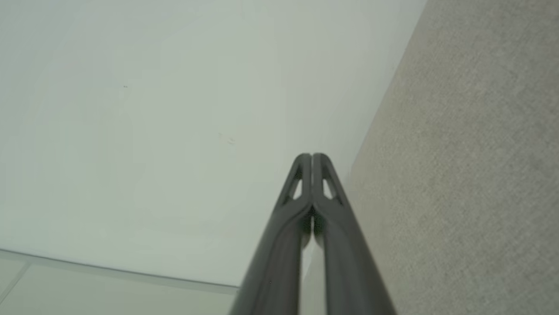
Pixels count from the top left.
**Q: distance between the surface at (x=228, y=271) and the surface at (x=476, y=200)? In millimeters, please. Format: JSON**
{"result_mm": 1035}

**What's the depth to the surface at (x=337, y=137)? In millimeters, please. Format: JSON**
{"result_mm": 681}

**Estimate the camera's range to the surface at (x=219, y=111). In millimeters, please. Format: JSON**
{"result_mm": 678}

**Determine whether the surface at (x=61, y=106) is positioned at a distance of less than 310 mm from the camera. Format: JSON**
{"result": false}

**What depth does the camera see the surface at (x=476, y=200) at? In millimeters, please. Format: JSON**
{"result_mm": 183}

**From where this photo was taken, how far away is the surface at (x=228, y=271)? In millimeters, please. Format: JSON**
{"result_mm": 1088}

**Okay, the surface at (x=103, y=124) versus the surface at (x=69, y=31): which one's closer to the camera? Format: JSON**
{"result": "surface at (x=69, y=31)"}

